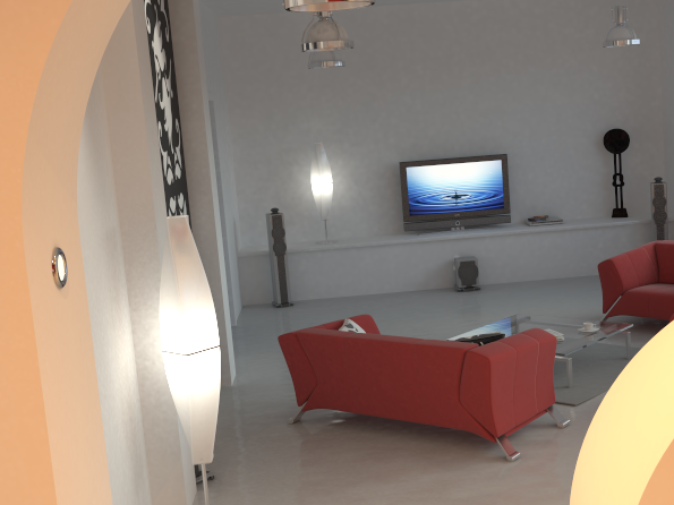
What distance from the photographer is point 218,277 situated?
8.56m

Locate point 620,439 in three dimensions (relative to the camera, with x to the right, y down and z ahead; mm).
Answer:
(750, 497, 2623)

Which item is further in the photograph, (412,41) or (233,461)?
(412,41)

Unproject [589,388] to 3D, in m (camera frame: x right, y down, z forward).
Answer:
(1.95, 1.05, 7.65)

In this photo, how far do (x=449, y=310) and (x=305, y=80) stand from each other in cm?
359

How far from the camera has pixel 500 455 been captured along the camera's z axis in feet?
21.1

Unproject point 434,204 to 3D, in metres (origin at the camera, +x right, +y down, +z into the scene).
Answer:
(1.23, -0.60, 12.57)

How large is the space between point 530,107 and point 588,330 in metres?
5.06

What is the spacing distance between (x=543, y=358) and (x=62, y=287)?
4750 millimetres

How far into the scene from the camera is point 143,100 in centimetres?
561

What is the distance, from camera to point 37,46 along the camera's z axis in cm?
221

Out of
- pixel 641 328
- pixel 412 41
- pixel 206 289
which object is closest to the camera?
pixel 206 289

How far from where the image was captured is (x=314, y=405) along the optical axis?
7316mm

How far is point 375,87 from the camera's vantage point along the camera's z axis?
1260 centimetres

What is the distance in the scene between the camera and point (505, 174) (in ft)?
41.1

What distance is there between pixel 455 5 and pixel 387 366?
701cm

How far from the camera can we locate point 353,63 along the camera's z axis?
494 inches

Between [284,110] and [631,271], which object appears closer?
[631,271]

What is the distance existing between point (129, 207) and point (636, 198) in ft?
28.8

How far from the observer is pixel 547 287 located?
1187cm

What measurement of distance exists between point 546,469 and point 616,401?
139 inches

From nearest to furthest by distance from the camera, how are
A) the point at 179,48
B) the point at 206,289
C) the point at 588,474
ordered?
the point at 588,474 < the point at 206,289 < the point at 179,48

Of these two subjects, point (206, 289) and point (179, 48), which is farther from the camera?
point (179, 48)
